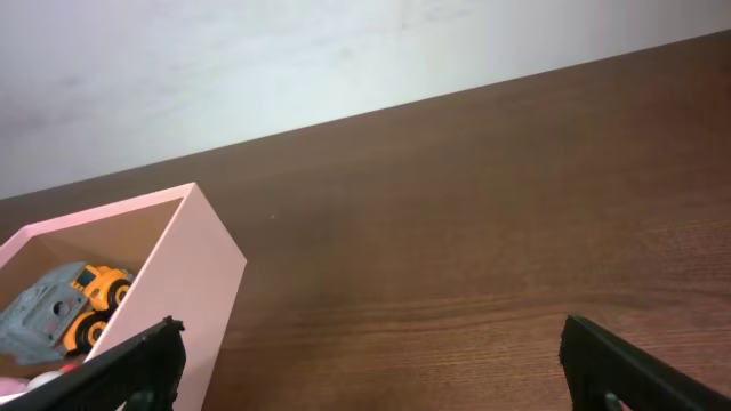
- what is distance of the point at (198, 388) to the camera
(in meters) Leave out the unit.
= 0.270
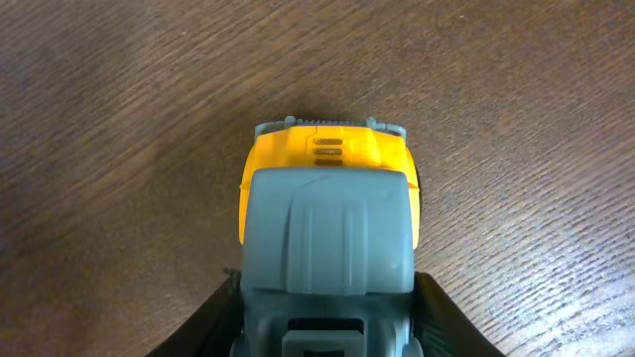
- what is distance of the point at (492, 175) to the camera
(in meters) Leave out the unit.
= 0.139
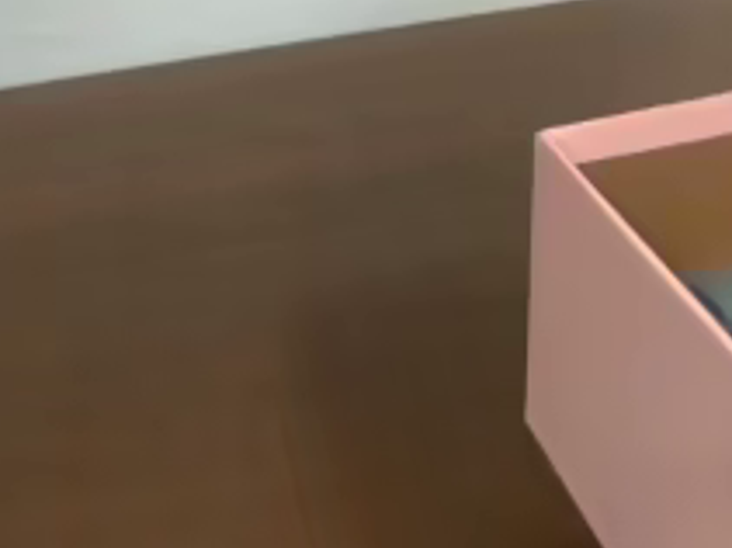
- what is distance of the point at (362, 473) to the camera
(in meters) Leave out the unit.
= 0.351
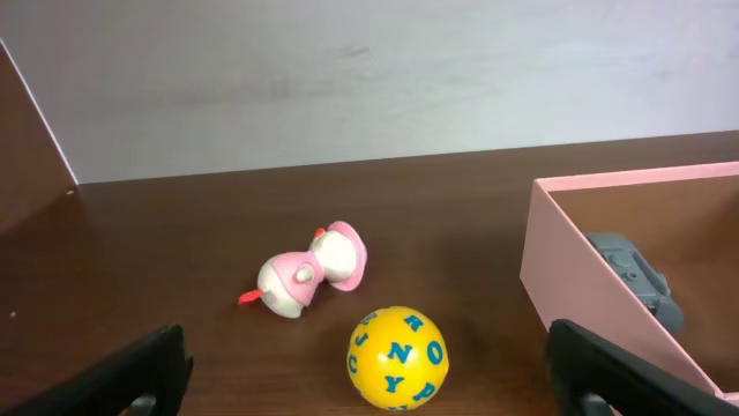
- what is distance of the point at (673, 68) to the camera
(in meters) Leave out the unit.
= 0.546
